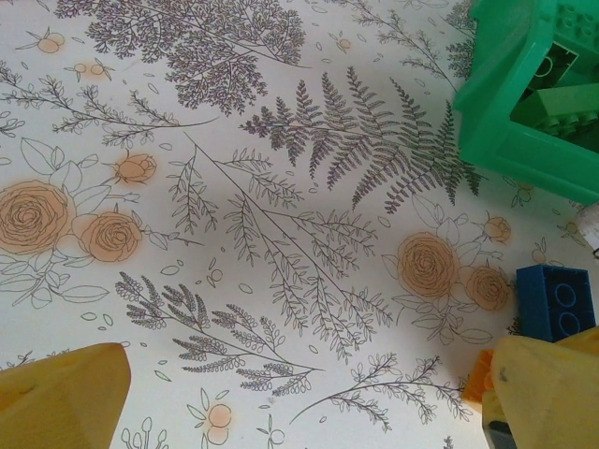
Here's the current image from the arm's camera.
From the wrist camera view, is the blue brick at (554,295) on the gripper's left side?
No
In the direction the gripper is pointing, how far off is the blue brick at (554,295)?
It's 0.10 m.
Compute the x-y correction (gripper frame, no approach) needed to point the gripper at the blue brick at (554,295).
Shift 0.14 m to the right and 0.05 m down.
